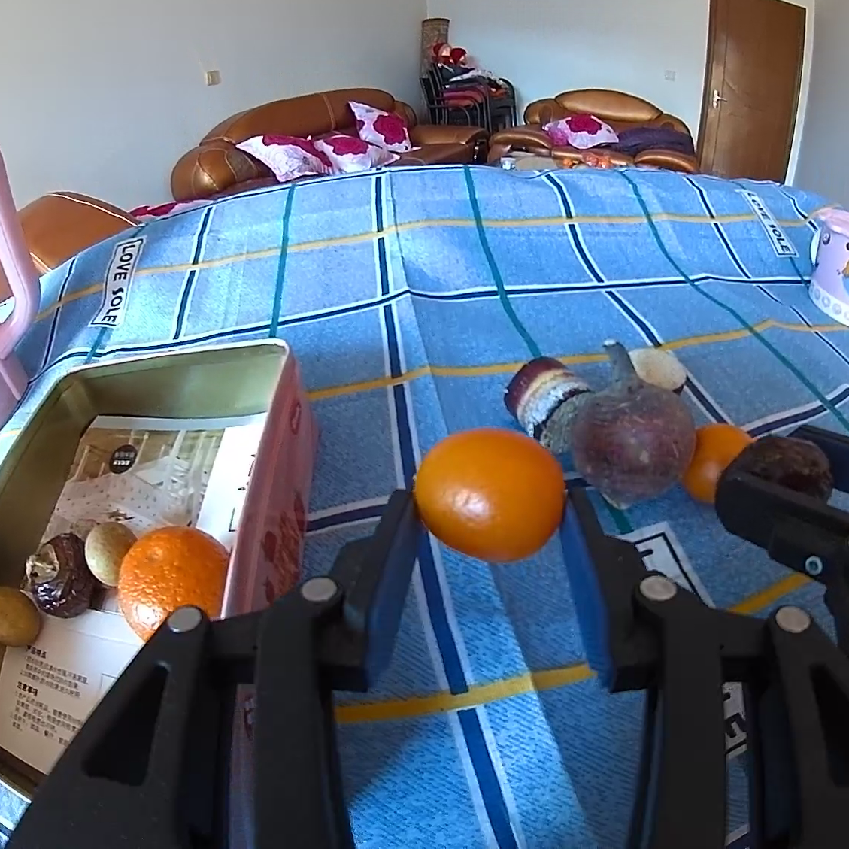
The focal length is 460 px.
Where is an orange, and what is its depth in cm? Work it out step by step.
Pixel: (486, 487)
Edges: (419, 469), (561, 516)
Size in the image = √((561 − 419)² + (516 − 469)²) = 150 px
Actual size ≈ 3.7 cm
Depth = focal length × actual size / size in the image = 460 × 3.7 / 150 = 11.3 cm
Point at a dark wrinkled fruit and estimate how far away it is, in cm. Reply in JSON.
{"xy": [795, 463], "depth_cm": 11.3}
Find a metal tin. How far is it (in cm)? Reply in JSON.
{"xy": [240, 378], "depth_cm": 19.2}
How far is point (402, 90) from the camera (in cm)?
334.8
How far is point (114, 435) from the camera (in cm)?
18.8
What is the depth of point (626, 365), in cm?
17.3
